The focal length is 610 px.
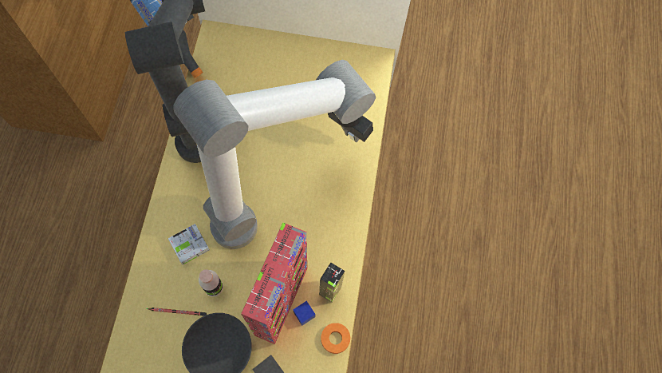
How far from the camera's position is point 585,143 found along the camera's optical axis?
7.838 ft

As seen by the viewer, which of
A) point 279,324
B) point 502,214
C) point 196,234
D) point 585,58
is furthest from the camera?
point 585,58

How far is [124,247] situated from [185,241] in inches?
29.57

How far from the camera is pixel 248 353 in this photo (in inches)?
56.30

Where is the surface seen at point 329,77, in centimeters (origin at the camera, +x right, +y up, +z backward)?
(-0.4, 22.5, -125.4)

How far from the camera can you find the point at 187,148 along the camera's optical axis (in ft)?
5.307

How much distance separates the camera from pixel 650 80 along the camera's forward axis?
8.213ft

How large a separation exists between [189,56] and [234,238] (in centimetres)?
55.9

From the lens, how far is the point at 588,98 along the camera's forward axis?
2463mm

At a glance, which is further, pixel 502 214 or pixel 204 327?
pixel 502 214

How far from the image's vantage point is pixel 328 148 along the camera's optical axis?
1.670 meters

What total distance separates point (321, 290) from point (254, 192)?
13.31 inches

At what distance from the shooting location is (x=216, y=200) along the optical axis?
4.327ft

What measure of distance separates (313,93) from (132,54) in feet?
1.145

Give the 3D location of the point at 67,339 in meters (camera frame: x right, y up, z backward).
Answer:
(-0.900, -0.520, -2.056)

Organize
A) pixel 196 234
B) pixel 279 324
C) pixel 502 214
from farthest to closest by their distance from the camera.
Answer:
pixel 502 214 → pixel 196 234 → pixel 279 324

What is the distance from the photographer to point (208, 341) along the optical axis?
1.467m

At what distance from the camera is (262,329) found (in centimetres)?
128.5

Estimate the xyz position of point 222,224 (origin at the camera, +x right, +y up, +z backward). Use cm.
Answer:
(-25.6, -8.9, -143.2)

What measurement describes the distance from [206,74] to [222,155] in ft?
2.285

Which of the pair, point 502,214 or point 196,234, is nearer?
point 196,234

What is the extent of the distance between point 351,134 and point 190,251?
505 millimetres

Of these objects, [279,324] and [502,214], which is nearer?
[279,324]
